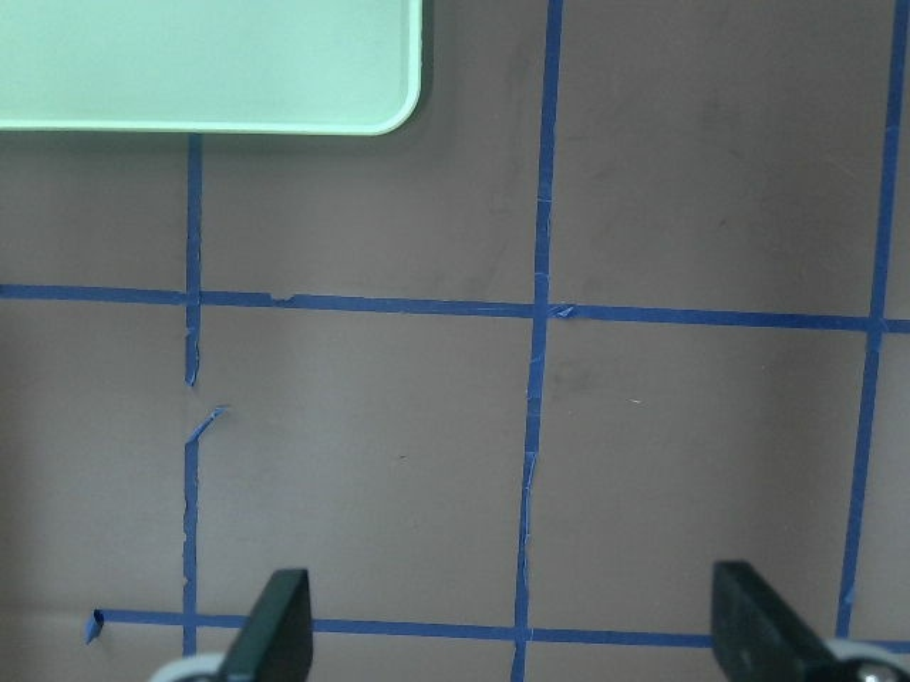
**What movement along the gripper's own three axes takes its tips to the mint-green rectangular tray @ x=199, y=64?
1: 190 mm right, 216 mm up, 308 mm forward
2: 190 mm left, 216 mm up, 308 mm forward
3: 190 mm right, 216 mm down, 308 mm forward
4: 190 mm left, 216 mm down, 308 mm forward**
2

